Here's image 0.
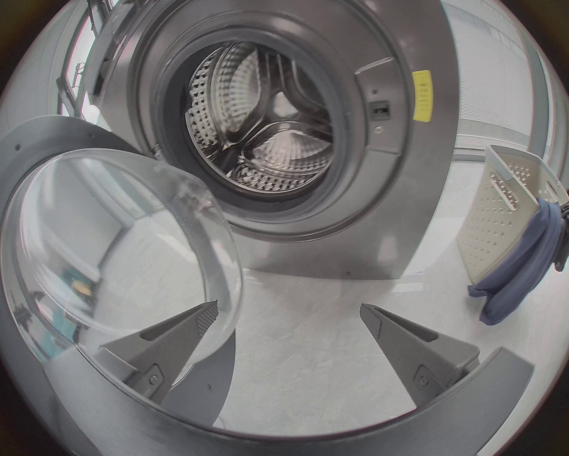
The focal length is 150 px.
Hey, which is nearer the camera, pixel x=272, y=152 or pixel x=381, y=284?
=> Pixel x=381, y=284
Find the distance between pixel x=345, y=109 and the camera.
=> About 0.136 m
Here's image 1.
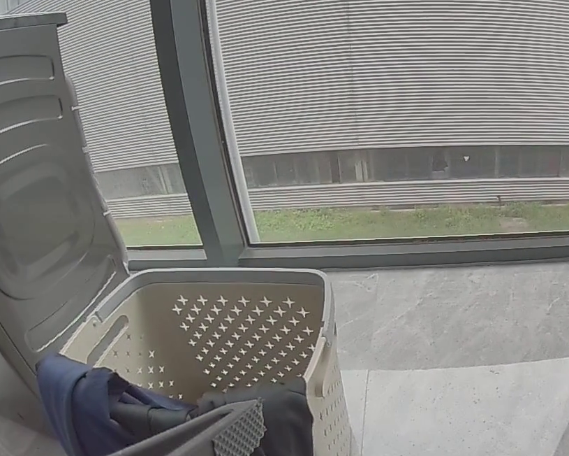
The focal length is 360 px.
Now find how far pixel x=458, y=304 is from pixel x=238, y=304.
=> About 0.612 m
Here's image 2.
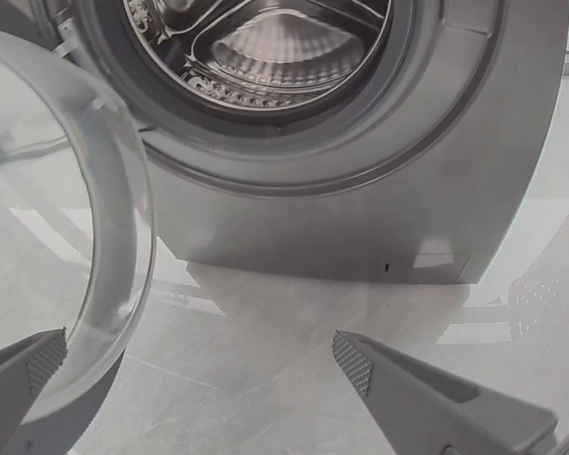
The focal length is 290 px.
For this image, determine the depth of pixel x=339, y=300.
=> About 0.533 m
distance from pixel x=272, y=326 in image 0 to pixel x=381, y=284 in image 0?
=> About 0.383 m
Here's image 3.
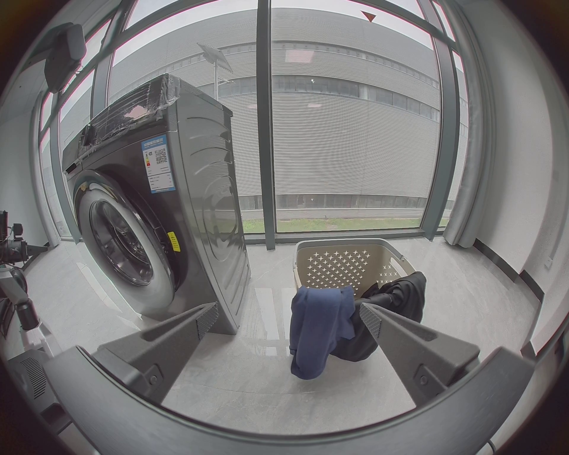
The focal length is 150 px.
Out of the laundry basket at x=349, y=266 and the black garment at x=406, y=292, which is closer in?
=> The black garment
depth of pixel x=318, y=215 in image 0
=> About 0.277 m
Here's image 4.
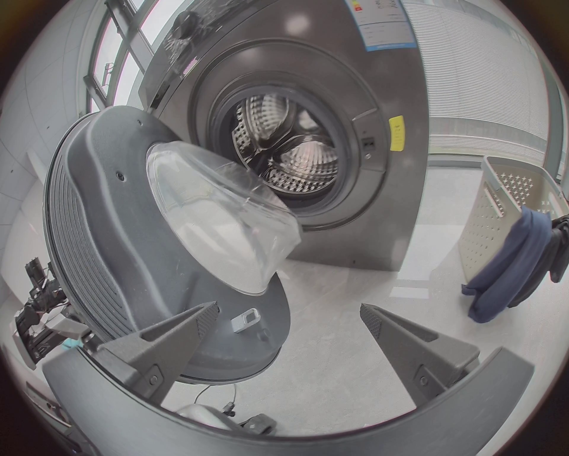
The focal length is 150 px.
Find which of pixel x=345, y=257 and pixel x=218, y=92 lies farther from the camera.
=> Pixel x=345, y=257
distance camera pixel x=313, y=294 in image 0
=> About 0.487 m
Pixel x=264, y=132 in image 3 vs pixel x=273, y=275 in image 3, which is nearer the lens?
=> Pixel x=264, y=132 in image 3
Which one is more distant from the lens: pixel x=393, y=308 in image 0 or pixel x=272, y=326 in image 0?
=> Pixel x=272, y=326 in image 0
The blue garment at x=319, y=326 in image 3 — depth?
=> About 0.312 m
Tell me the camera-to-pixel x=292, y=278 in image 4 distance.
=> About 0.649 m
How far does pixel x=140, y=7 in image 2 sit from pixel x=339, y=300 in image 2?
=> About 0.660 m
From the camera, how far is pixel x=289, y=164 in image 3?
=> About 0.998 m
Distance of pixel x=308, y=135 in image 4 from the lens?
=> About 0.510 m
